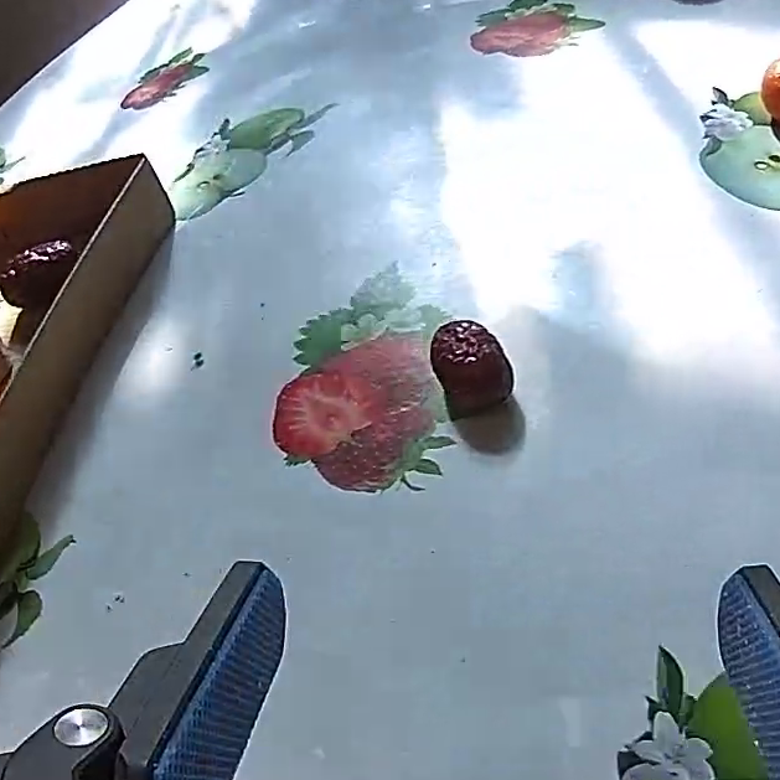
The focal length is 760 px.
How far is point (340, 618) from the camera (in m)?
0.194
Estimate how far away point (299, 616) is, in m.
0.197
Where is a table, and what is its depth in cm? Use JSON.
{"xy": [759, 324], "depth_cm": 23.0}
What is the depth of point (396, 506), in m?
0.214
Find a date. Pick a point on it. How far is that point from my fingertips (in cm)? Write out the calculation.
Where the fingertips would meet: at (504, 582), depth ≈ 12.9 cm
Date: at (470, 363), depth ≈ 22.1 cm
Ahead = object depth - fingertip depth = 22.1 - 12.9 = 9.2 cm
Right of the fingertips ≈ -0.9 cm
Down from the fingertips ≈ -3.9 cm
Total distance = sqrt(ahead^2 + right^2 + down^2) = sqrt(9.2^2 + (-0.9)^2 + (-3.9)^2) = 10.0 cm
